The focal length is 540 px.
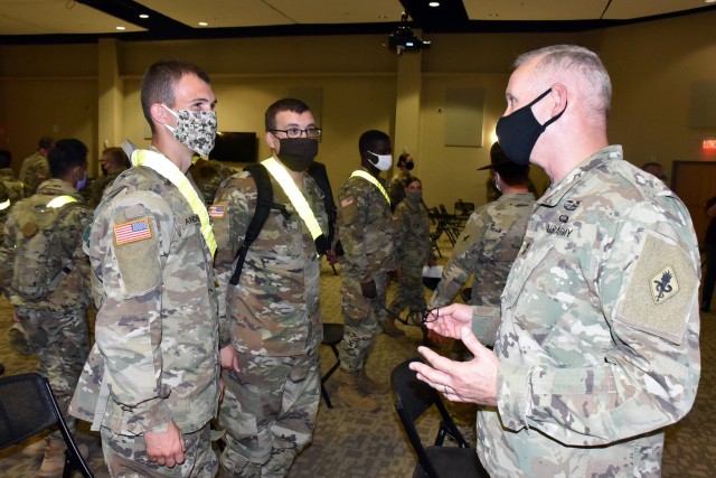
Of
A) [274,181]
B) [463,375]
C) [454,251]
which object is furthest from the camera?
[454,251]

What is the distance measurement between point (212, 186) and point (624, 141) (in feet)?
28.7

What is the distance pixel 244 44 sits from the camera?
13406 millimetres

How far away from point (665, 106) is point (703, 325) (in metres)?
6.42

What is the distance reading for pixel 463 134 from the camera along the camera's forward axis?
12594mm

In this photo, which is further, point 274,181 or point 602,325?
point 274,181

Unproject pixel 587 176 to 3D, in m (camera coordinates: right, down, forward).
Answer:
(0.54, -0.15, 1.27)

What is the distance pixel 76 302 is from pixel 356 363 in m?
1.88

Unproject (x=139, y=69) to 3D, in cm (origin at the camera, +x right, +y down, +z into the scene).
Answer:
(-576, -445, 1416)

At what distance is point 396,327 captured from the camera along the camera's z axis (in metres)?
5.50

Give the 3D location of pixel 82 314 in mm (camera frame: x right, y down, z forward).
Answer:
(-1569, 427, 3059)

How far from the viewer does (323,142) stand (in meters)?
13.4

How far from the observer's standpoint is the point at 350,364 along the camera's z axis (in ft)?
12.8

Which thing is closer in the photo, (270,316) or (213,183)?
(270,316)

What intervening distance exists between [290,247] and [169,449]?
1.03 meters

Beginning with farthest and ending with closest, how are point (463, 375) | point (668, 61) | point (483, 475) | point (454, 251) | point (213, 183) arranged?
point (668, 61)
point (213, 183)
point (454, 251)
point (483, 475)
point (463, 375)

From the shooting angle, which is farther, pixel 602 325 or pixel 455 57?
pixel 455 57

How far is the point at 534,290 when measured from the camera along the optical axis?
1.28 metres

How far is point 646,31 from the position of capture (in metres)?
10.6

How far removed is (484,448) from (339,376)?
2.88 meters

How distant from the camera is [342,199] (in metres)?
3.83

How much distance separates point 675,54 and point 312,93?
7752 mm

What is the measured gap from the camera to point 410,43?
9.82 meters
